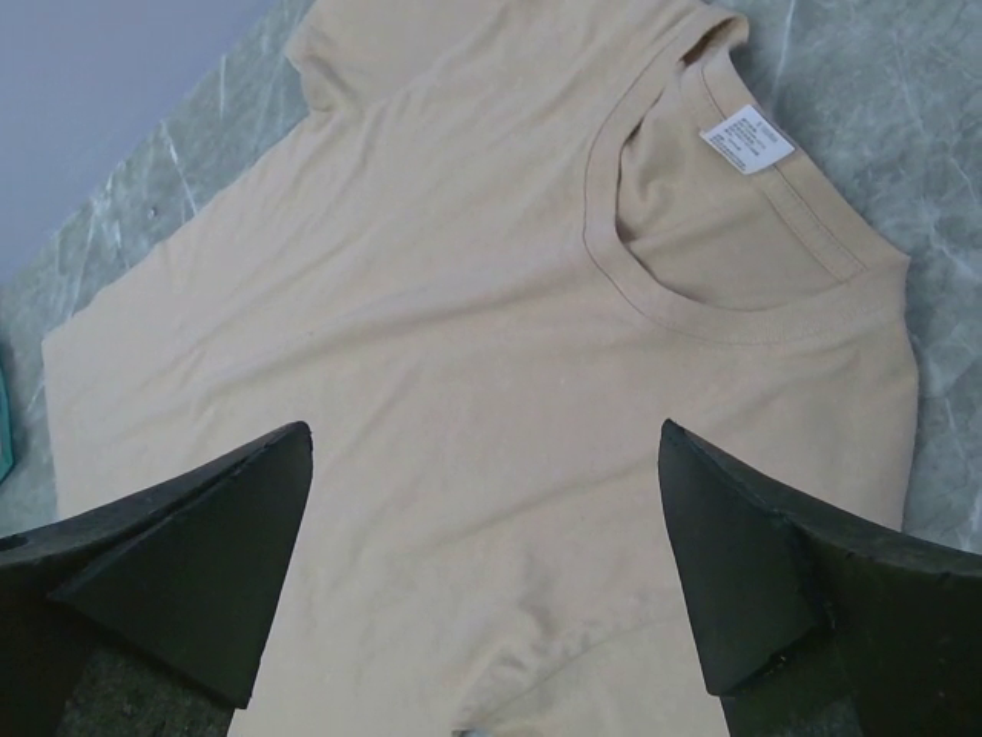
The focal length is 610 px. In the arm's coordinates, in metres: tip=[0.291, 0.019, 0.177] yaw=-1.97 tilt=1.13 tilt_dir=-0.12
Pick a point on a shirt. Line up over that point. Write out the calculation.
Shirt: at (462, 340)
Going straight down, the gripper lands at: (670, 457)
Offset right in the picture: about -0.121 m
Offset up in the picture: about 0.070 m
Picture right, in the arm's axes = (cos(yaw), sin(yaw)) = (cos(-1.97), sin(-1.97)) = (-0.389, -0.921)
Picture up, in the arm's axes = (-sin(yaw), cos(yaw)) = (0.921, -0.389)
Move = offset right * picture right + offset up * picture up = -0.121 * (-0.389, -0.921) + 0.070 * (0.921, -0.389) = (0.112, 0.084) m
Goal = tip + move = (0.291, 0.019) + (0.112, 0.084) = (0.403, 0.103) m
Length of the move = sqrt(0.112^2 + 0.084^2) = 0.140 m
Lined up already (within 0.02 m)? 0.140 >= 0.02, so no
